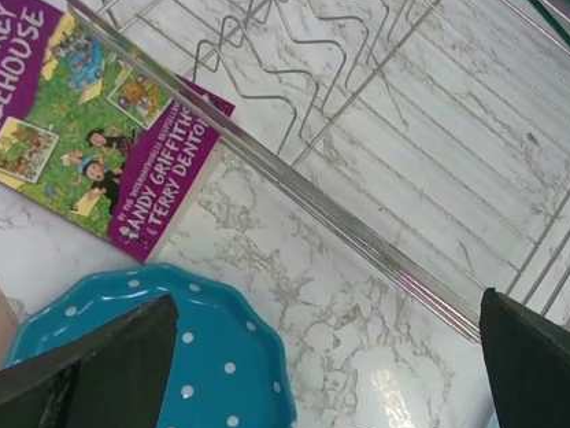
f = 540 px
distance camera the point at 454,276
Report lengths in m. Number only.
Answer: 0.431
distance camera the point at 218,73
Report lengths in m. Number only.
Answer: 0.459
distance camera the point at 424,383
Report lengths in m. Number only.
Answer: 0.403
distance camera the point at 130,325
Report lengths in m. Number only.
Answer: 0.118
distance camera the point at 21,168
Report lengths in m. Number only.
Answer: 0.393
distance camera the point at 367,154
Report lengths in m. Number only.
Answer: 0.453
